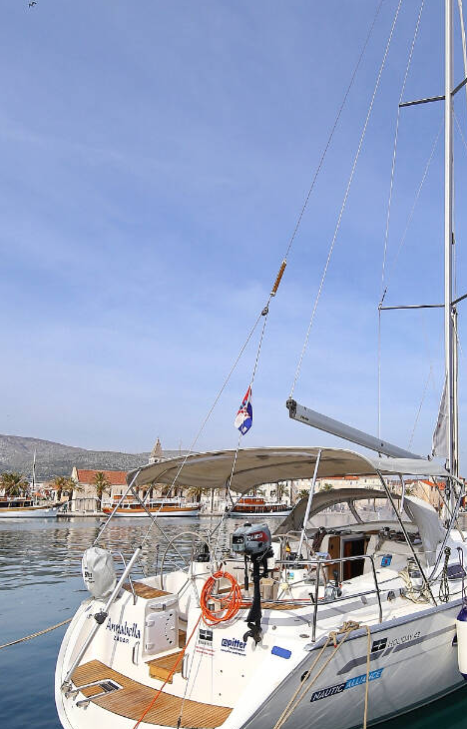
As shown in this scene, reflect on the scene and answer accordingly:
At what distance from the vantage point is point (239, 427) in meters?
7.53

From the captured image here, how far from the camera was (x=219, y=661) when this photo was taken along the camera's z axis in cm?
562

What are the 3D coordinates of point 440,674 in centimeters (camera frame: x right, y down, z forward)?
(274, 414, 661)

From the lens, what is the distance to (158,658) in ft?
20.9

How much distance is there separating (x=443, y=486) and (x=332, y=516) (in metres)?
2.05

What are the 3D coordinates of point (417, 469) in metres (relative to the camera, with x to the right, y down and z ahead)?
(2.43, 1.42, 6.78)

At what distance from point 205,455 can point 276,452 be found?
1.04 metres

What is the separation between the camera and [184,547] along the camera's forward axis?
96.4ft

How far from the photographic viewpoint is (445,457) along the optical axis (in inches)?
426

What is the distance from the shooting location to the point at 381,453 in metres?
7.28

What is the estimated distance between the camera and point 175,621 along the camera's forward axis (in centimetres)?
668

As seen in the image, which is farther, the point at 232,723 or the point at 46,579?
the point at 46,579

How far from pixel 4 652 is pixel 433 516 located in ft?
27.0

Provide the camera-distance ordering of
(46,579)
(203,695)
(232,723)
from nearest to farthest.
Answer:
(232,723), (203,695), (46,579)

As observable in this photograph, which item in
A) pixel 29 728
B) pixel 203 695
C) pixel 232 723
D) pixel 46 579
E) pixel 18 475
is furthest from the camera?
pixel 18 475

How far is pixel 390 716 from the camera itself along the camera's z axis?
6.16m

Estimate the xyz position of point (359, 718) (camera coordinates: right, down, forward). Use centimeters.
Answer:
(143, 403, 570)

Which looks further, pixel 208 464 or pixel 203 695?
pixel 208 464

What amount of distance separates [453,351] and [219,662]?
8.48 meters

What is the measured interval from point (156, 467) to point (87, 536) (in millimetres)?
32617

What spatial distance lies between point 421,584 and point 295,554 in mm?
1883

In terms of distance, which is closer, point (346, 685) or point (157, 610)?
point (346, 685)

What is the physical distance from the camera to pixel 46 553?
87.3 ft
